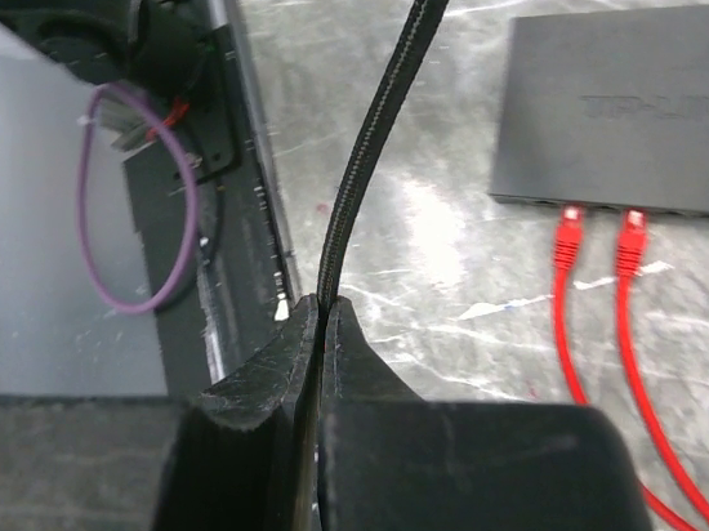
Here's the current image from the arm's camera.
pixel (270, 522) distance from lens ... 0.06 metres.
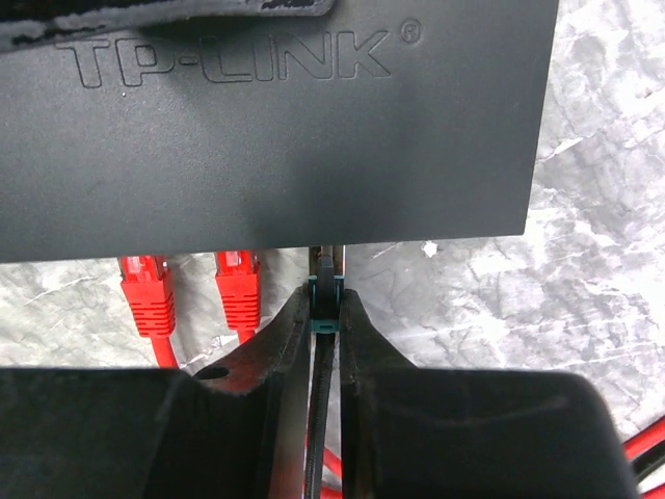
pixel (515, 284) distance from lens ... 0.16 metres.
